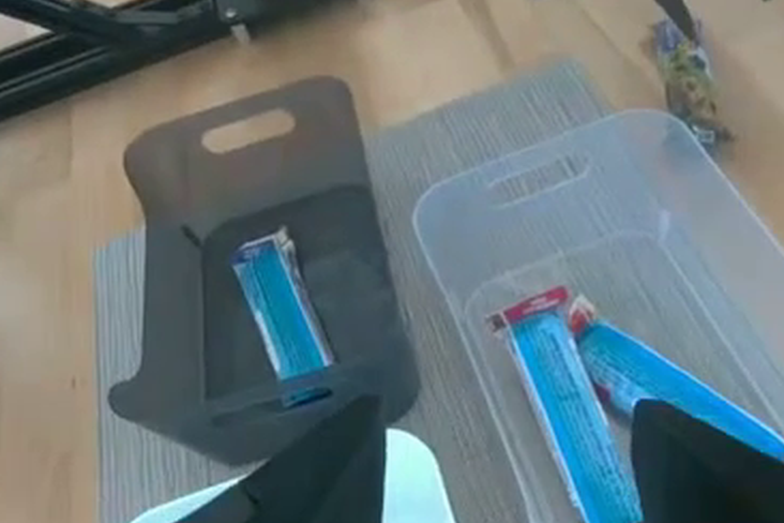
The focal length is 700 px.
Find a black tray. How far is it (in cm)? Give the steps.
Pixel: (217, 356)
Edge pixels: (147, 302), (384, 245)
Span in the image = sqrt((384 - 147)**2 + (302 - 245)**2) = 244 px
Real span ~ 14.1 cm
Distance = focal length * real span / span in the image = 700 * 14.1 / 244 = 40.5 cm
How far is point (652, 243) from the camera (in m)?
0.398
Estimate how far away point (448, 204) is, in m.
0.351
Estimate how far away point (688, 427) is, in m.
0.092
